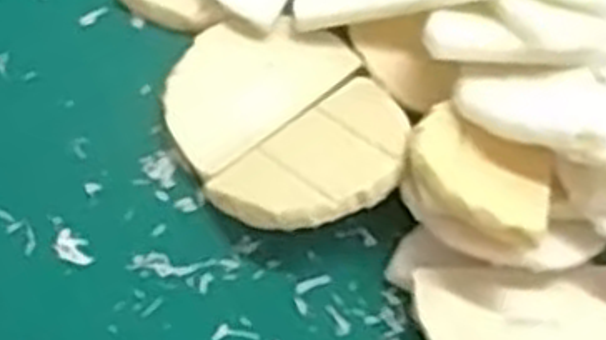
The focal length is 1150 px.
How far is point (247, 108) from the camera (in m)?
0.38
